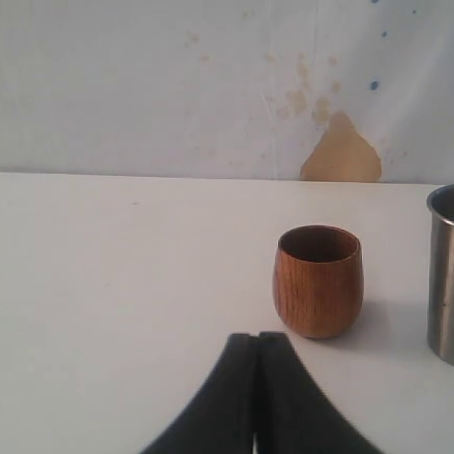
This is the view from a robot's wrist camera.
Prompt: Is the wooden cup narrow enough to fit between fingers that open to 2in?
[A] No
[B] Yes
Response: [A] No

Prompt: Does the wooden cup need moving right or left to be centred horizontally in the frame?
[A] right
[B] left
Response: [B] left

